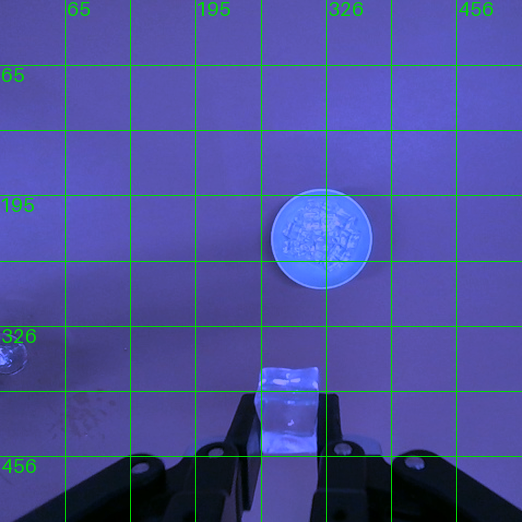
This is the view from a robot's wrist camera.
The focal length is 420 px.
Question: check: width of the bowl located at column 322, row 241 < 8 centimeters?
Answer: No.

